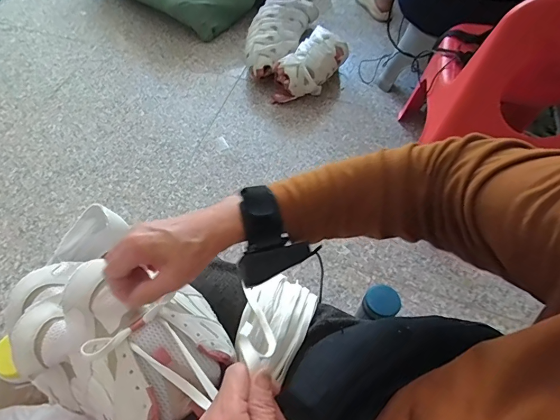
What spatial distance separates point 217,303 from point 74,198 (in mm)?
761

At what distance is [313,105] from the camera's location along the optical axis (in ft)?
4.222

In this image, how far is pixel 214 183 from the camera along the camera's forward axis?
1.116 meters

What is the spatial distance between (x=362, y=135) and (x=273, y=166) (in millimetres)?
303

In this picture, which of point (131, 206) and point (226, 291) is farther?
point (131, 206)

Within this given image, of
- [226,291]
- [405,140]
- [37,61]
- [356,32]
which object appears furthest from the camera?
[356,32]

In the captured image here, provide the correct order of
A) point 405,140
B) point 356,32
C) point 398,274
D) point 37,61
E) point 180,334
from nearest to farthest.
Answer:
point 180,334 < point 398,274 < point 405,140 < point 37,61 < point 356,32

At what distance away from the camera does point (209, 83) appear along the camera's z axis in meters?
1.330

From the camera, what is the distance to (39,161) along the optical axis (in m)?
1.116

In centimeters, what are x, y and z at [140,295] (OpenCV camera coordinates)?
(-13.4, 8.3, 35.6)

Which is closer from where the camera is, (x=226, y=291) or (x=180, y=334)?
(x=180, y=334)

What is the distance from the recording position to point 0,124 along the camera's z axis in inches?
46.48

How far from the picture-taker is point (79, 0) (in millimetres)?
1532

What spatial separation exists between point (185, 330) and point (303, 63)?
101.6cm

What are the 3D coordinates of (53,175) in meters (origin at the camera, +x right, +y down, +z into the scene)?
(-0.681, -0.102, 1.090)

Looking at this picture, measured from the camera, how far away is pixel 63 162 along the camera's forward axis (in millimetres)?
1118

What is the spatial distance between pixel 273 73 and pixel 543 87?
2.435 feet

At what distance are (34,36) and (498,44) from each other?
61.21 inches

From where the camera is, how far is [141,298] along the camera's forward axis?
35.8 cm

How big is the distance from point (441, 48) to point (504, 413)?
3.186ft

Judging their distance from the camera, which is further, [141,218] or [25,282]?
[141,218]

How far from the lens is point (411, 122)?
48.38 inches

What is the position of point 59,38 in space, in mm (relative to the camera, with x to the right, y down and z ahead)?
(-855, -663, 1411)
